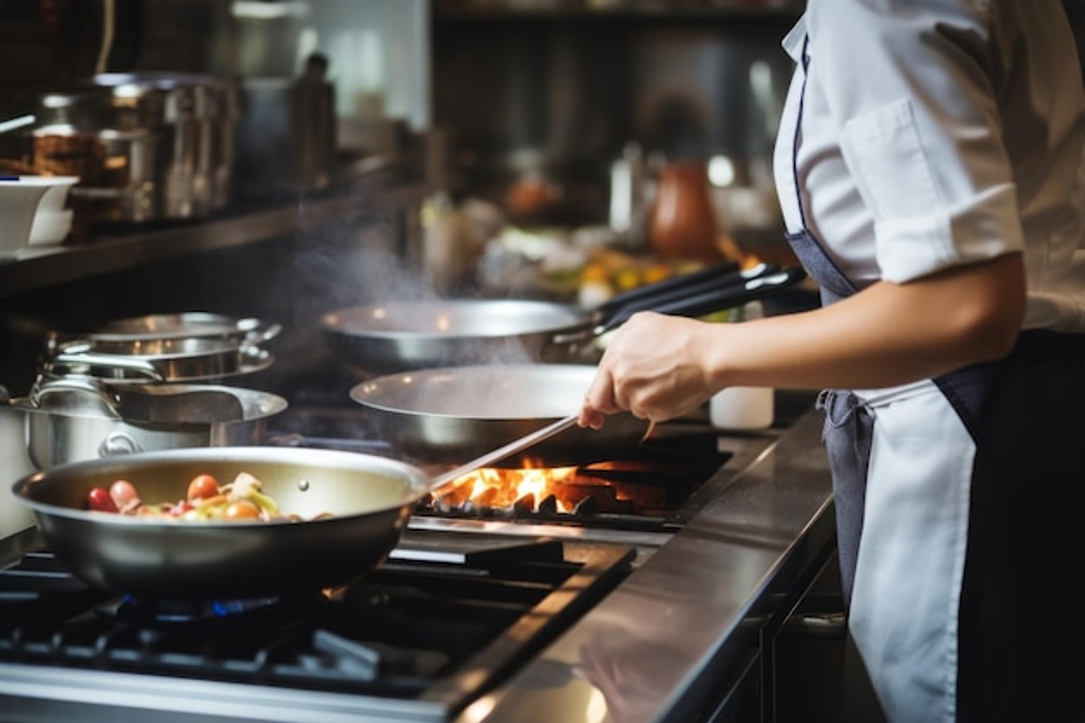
For this image, determine the depth of pixel (1065, 540). Tell me briefly. Looks like 1.80 m.
How far apart, point to point, are pixel (716, 344) and the pan rim near (219, 456)? Tell me briefly. About 0.39 m apart.
What's the distance to the pan rim near (219, 456) from the camera position? Tell me briefly. Depth: 1.81 m.
Is pixel (716, 344) or is pixel (7, 434) the farther one from the camera? Tell me briefly. Pixel (7, 434), it's more distant.
